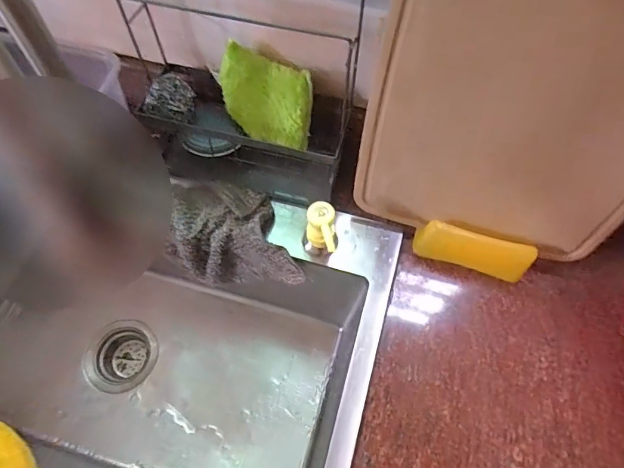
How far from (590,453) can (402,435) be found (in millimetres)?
184

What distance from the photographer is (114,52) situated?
508 millimetres

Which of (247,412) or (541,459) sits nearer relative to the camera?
(541,459)

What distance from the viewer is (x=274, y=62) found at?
17.77 inches

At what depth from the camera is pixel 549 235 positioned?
1.526ft

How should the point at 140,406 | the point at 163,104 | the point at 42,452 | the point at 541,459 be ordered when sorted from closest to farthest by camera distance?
the point at 541,459 < the point at 163,104 < the point at 42,452 < the point at 140,406

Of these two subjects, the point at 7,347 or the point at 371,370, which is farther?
the point at 7,347

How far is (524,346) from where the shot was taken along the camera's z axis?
0.454m

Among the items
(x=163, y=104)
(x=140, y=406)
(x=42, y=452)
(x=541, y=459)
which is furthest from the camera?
(x=140, y=406)

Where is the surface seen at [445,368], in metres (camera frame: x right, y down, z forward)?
(0.144, 0.145, 0.444)

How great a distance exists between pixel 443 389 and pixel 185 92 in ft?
1.429

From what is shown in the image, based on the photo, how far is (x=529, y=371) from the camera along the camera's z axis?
1.449ft

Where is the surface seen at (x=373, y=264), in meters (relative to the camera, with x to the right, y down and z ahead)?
(0.073, 0.036, 0.490)

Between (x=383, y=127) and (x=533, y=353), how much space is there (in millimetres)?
295

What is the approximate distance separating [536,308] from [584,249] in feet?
0.273

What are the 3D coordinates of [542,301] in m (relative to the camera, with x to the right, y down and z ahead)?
(0.267, 0.078, 0.477)

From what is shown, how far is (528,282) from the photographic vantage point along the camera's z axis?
485 mm

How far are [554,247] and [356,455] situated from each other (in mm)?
312

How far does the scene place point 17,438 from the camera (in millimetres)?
307

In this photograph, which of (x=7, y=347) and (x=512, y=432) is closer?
(x=512, y=432)

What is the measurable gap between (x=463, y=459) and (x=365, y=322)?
162mm

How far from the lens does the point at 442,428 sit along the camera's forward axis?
41.7cm

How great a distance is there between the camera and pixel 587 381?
43.9 cm
